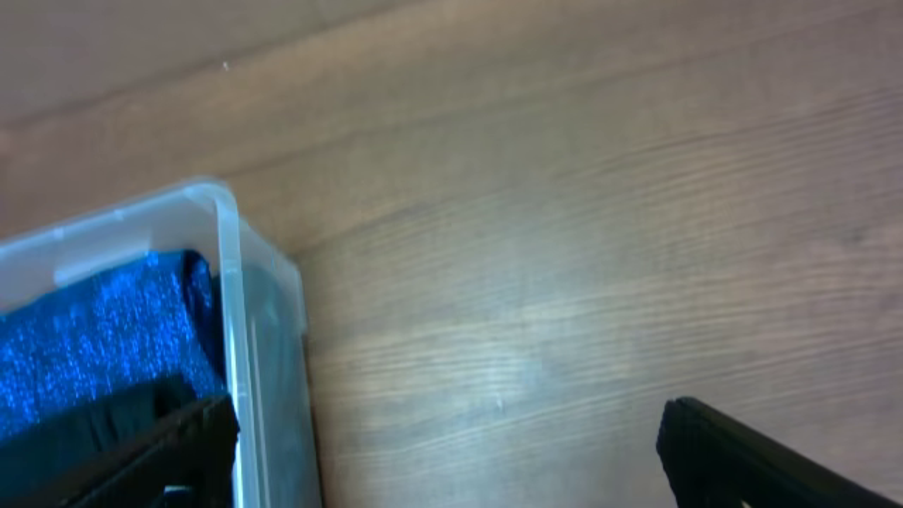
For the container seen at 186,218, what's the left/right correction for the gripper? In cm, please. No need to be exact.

20cm left

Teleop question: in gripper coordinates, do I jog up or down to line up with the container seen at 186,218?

down

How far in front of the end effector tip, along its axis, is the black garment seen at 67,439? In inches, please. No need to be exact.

5in

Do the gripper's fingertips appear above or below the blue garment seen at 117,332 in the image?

below

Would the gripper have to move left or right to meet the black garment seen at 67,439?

left

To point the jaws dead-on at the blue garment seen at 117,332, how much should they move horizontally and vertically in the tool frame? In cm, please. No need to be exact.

23cm left / 11cm down

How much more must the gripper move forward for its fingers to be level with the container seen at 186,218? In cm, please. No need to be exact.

25cm

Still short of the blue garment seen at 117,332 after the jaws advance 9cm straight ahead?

yes

